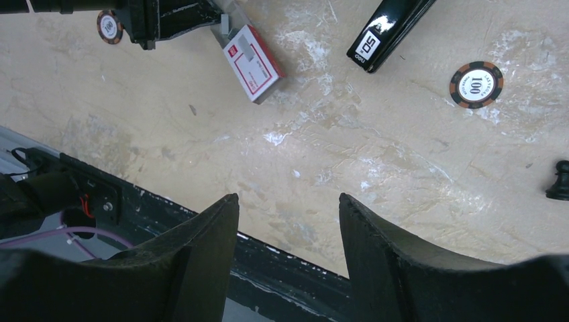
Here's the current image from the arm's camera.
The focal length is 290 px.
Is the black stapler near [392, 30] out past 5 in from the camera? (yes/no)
yes
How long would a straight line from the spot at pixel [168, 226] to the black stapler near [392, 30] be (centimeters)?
38.5
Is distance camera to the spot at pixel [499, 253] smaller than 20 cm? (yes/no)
no
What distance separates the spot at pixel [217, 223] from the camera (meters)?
0.106
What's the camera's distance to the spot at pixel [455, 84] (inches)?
10.0
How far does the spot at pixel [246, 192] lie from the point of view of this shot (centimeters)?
36.7
